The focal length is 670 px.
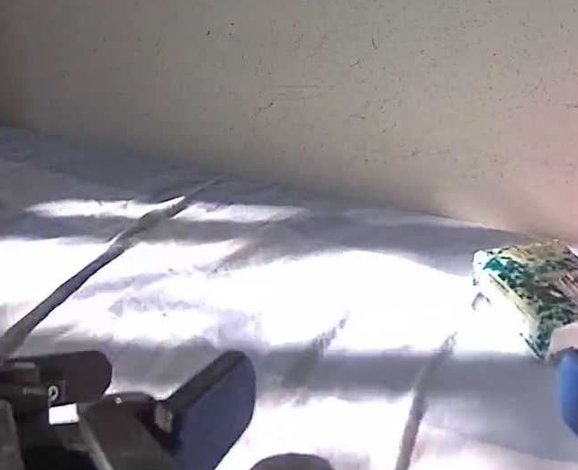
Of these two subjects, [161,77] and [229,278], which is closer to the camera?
[229,278]

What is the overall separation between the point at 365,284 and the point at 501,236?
99 millimetres

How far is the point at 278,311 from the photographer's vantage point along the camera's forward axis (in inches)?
13.39

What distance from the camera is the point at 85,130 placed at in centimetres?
56.2

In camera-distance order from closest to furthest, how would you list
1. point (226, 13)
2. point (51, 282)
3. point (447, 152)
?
point (51, 282) < point (447, 152) < point (226, 13)

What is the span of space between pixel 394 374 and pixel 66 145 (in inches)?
15.44

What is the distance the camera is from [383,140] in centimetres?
42.4

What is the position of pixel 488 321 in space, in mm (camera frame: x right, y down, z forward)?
(97, 43, 318)

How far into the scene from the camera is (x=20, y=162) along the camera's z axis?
0.539 meters

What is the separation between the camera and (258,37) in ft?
1.421

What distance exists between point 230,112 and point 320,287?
0.177 metres

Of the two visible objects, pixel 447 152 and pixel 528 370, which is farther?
pixel 447 152

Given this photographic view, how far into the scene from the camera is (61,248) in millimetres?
409

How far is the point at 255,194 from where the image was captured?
461 mm

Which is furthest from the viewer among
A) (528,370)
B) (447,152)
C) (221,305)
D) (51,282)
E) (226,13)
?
(226,13)

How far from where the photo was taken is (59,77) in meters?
0.549

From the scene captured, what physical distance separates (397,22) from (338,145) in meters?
0.096

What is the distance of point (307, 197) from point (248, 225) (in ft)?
0.174

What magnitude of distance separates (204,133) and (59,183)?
0.393 ft

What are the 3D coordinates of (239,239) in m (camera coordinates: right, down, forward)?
(-0.030, 0.003, 0.405)

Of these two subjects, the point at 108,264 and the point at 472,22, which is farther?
the point at 108,264

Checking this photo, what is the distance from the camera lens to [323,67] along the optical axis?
0.419m

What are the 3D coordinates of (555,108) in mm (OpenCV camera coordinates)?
(151, -72, 356)
